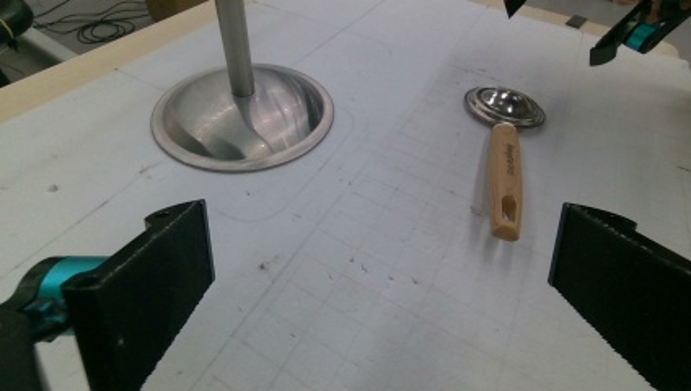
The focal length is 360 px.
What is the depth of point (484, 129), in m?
0.308
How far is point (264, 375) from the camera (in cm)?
16.8
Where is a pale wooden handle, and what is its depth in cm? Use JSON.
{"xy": [504, 149], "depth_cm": 25.9}
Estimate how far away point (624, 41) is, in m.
0.229
